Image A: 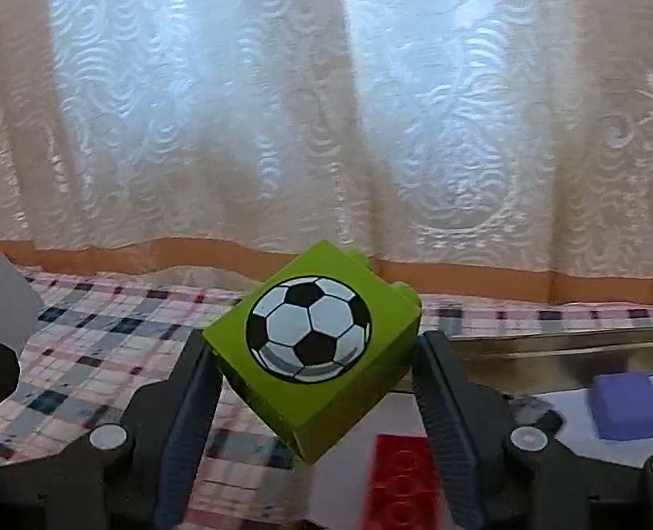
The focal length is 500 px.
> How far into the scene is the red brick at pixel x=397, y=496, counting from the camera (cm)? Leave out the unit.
19.6
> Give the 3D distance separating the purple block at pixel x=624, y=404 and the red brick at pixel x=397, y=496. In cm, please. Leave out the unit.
14.4
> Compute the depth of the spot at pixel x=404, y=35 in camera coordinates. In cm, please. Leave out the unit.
32.8
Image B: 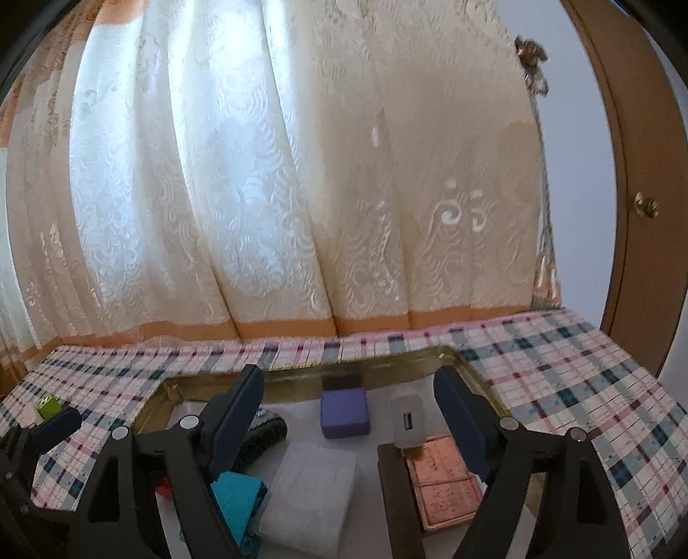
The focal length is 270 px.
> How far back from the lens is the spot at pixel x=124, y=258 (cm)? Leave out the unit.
34.3
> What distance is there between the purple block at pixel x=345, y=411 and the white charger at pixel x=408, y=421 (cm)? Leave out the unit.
6.2
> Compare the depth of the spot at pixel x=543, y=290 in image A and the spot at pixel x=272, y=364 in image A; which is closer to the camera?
spot at pixel x=272, y=364 in image A
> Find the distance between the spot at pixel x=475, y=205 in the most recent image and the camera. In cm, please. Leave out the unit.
28.8
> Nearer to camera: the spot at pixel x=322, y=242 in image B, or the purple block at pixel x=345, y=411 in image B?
purple block at pixel x=345, y=411 in image B
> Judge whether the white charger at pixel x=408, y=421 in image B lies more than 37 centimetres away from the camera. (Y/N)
N
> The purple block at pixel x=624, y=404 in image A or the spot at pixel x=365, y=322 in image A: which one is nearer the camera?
spot at pixel x=365, y=322 in image A
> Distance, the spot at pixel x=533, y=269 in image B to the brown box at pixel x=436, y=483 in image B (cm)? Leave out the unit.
33.1
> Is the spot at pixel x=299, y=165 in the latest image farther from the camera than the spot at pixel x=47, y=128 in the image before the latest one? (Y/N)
N
